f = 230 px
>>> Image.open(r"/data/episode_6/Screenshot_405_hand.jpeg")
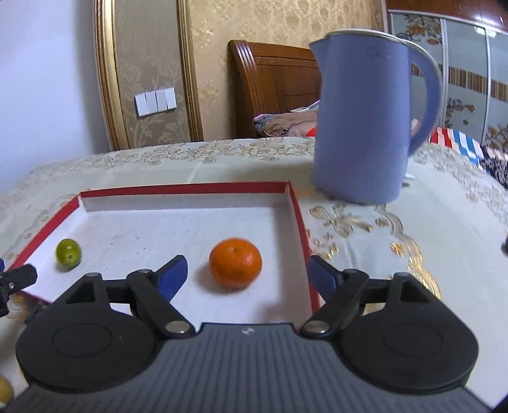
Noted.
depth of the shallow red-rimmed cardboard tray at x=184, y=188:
29.7 cm
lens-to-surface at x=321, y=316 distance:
6.2 cm
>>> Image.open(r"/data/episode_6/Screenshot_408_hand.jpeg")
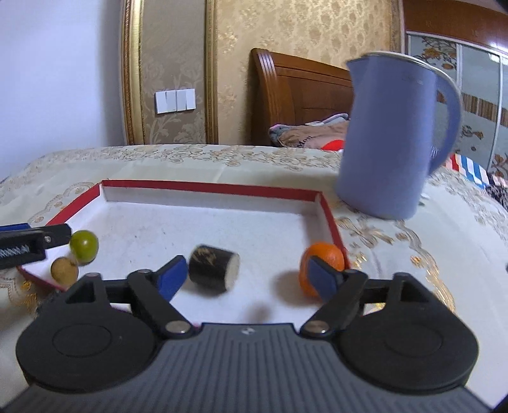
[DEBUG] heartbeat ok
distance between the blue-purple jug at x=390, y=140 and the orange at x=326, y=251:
19.7 cm
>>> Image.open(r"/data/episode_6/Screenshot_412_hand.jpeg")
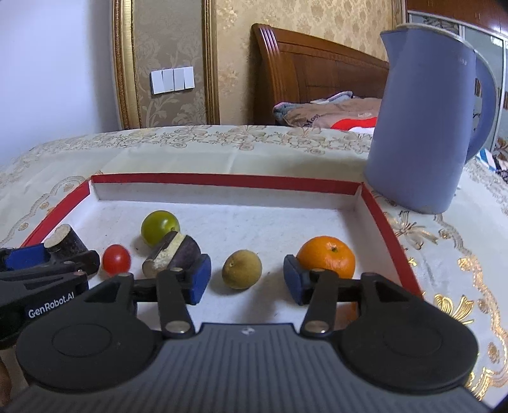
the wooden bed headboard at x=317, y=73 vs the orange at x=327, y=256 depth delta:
103.7 cm
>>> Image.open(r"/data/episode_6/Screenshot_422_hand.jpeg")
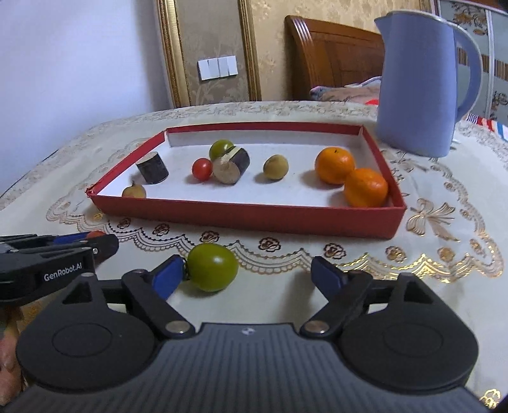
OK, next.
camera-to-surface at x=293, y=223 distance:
18.7 cm
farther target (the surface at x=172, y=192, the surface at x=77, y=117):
the surface at x=77, y=117
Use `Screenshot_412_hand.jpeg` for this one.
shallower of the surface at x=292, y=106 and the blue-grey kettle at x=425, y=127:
the blue-grey kettle at x=425, y=127
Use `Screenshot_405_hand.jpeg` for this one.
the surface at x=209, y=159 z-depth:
46.2 cm
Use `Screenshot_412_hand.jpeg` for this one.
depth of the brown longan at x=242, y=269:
15.5 cm
